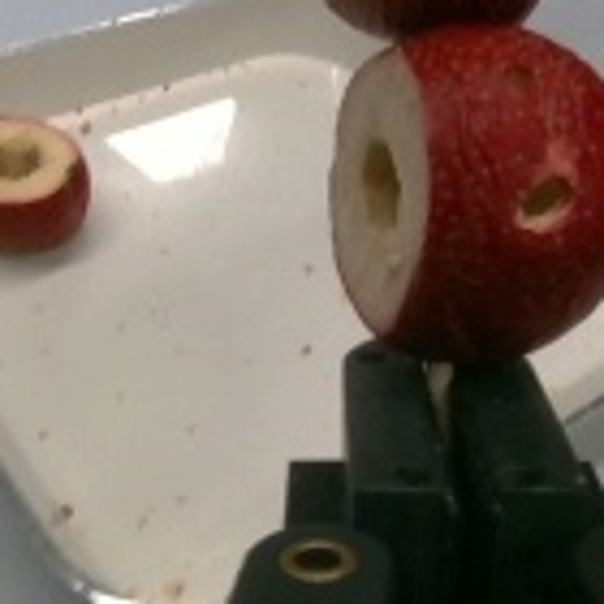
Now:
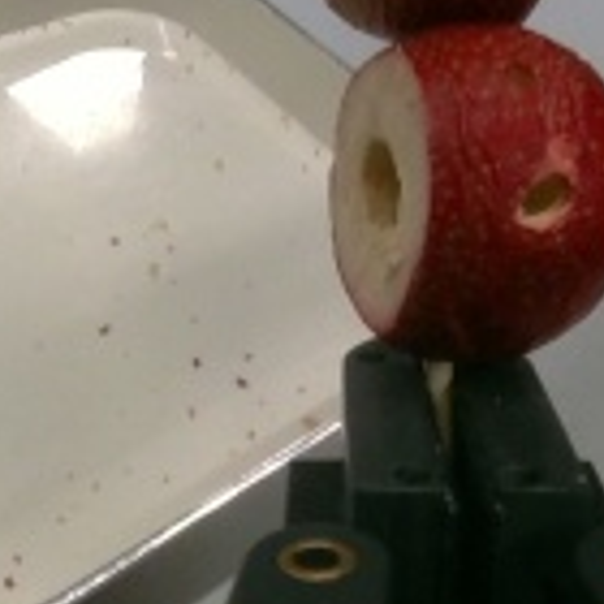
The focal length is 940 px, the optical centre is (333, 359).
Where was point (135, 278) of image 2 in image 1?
[329, 303]
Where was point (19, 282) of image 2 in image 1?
[226, 304]
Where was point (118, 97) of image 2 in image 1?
[299, 135]
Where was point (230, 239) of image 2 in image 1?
hidden
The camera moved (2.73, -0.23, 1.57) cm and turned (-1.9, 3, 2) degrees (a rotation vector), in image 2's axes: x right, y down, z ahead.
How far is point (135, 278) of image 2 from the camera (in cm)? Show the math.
Match in image 1: (329, 303)
Lens distortion: small
Corrected for the turn = (329, 303) rotated by (1.9, -3, -2) degrees = (277, 273)
Disparity in x = 277 − 135 = 142 px
Pixels from centre = 277 − 333 = -56 px
Depth = (focal length × move right − pixels from centre × move ahead) ÷ disparity = (940 × 2.73 − (-56) × 1.57) ÷ 142 = (2566.2 − (-87.92)) ÷ 142 = 2654.12 ÷ 142 = 18.7 cm
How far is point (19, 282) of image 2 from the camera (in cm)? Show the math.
Match in image 1: (226, 304)
Lens distortion: small
Corrected for the turn = (226, 304) rotated by (1.9, -3, -2) degrees = (173, 277)
Disparity in x = 173 − 19 = 154 px
Pixels from centre = 173 − 333 = -160 px
Depth = (focal length × move right − pixels from centre × move ahead) ÷ disparity = (940 × 2.73 − (-160) × 1.57) ÷ 154 = (2566.2 − (-251.2)) ÷ 154 = 2817.4 ÷ 154 = 18.3 cm
